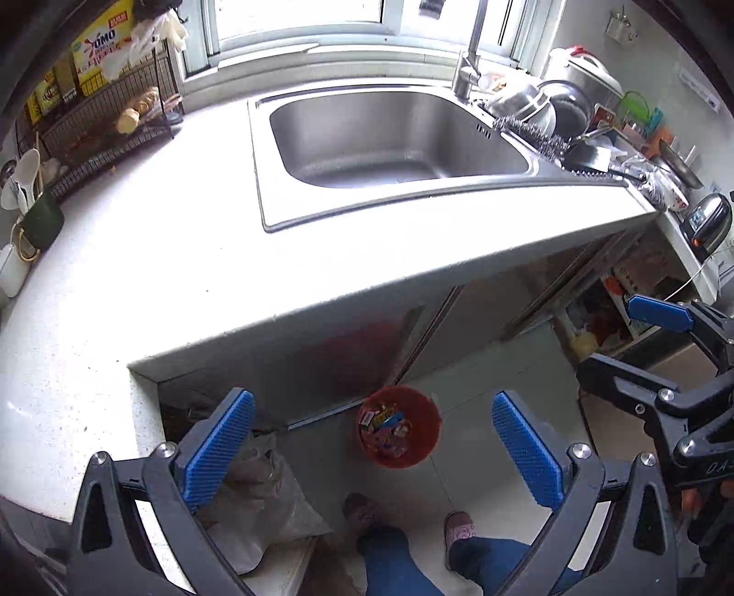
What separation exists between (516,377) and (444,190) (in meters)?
0.970

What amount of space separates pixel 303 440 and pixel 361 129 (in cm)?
90.8

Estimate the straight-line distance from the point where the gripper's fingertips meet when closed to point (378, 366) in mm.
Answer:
423

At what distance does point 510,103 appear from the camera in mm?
403

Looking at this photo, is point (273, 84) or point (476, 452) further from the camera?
point (476, 452)

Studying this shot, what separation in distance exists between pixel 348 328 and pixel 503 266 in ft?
0.571

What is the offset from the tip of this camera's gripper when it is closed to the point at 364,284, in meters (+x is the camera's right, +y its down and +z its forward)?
(-0.004, -0.052, 0.083)

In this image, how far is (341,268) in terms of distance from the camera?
0.219m

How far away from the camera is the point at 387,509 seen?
0.736 meters

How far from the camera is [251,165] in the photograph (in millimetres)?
287

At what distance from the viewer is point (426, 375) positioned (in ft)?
3.206

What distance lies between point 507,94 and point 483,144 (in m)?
0.141

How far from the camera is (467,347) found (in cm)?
86.1

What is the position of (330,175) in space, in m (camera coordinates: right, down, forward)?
(-0.089, -0.293, 0.576)

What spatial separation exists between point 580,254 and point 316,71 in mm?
726

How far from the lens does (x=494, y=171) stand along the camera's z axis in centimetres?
45.9

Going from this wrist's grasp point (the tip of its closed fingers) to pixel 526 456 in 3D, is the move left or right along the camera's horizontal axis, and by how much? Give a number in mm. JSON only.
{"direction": "right", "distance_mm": 54}

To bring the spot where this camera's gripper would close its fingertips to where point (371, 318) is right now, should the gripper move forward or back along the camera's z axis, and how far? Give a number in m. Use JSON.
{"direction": "forward", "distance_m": 0.122}

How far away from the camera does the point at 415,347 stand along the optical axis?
20.38 inches

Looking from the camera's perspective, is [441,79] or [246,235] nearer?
[246,235]

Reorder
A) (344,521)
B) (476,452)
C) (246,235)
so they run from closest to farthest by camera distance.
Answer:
(246,235) → (344,521) → (476,452)

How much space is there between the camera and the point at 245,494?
47.1 cm

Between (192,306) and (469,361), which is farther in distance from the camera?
(469,361)

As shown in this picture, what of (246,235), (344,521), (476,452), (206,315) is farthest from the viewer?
(476,452)

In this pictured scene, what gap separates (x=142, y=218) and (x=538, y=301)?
0.942 m

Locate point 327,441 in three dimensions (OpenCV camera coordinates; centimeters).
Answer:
(-14.1, 44.5, 83.4)

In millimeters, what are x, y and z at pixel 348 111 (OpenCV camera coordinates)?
(-45, -413, 486)
